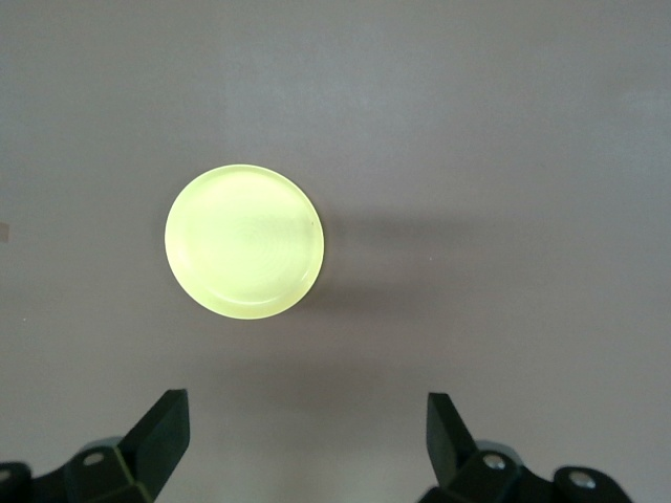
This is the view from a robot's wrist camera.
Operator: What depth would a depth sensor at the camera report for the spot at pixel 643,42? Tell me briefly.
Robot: About 0.442 meters.
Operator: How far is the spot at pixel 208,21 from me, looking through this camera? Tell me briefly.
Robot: It's about 0.435 meters away.
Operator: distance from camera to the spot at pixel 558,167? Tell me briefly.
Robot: Around 0.471 meters.
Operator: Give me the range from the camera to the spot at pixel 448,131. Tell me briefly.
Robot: It's 0.462 meters away.
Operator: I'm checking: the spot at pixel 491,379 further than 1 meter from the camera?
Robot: No
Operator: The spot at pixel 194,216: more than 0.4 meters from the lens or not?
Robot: Yes
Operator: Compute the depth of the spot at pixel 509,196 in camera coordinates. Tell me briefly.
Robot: It's roughly 0.479 meters from the lens.
